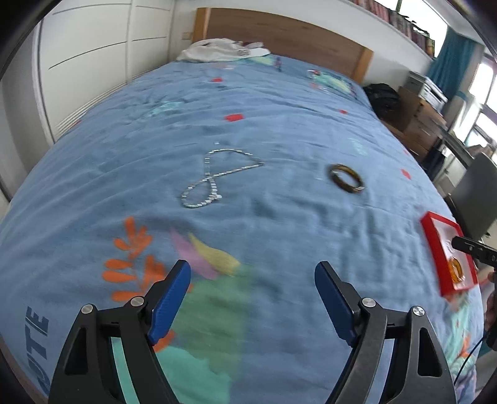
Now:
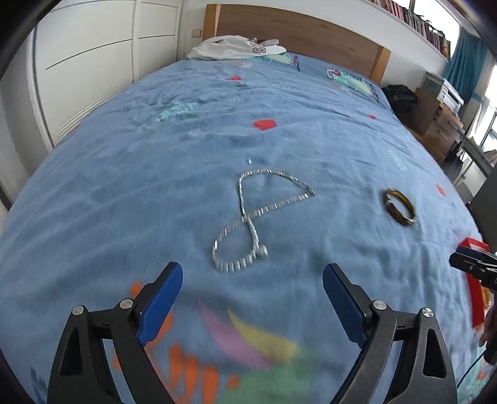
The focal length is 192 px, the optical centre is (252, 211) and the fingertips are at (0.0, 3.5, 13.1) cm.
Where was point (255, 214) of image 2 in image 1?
[215, 175]
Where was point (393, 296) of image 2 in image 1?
[329, 241]
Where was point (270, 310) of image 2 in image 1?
[219, 234]
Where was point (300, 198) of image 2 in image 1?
[252, 167]
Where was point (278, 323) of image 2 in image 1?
[224, 243]
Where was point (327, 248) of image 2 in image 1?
[268, 199]
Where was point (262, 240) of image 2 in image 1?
[218, 191]
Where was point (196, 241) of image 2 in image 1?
[172, 191]
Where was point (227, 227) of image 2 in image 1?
[194, 183]
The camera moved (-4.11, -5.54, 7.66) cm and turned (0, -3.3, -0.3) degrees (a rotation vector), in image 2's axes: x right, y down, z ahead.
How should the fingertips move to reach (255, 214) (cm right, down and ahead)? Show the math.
Match in image 1: (215, 175)
Lens distortion: small
With the camera's turn undone = (215, 175) rotated by (0, 3.3, 0.3) degrees = (227, 175)
Disparity in y = 175 − 214 = -39 px
Pixels from centre = 175 − 211 = -36 px
Depth = (focal length × move down − pixels from centre × move ahead) ÷ disparity = (192 × (-5.54) − (-36) × 7.66) ÷ (-39) = (-1063.68 − (-275.76)) ÷ (-39) = -787.92 ÷ (-39) = 20.2 cm
Right of the camera = (x − centre x) × depth ÷ focal length = (255 − 252) × 20.2 ÷ 192 = 0.3 cm
Down from the camera = (y − centre y) × depth ÷ focal length = (214 − 211) × 20.2 ÷ 192 = 0.3 cm
From the fingertips = (right, down, depth) − fingertips = (0.3, 0.3, 20.2) − (0.0, 3.5, 13.1) = (0.3, -3.2, 7.1) cm
Between the fingers? no
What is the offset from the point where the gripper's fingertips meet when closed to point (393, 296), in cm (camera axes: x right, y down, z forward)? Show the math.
Match in image 1: (329, 241)
Lens distortion: too large to triangulate
Estimated depth ≈ 16.0 cm
Right of the camera ≈ 16.3 cm
Down from the camera ≈ 9.8 cm
From the fingertips = (right, down, depth) − fingertips = (16.3, 9.8, 16.0) − (0.0, 3.5, 13.1) = (16.3, 6.3, 2.9) cm
Between the fingers? no
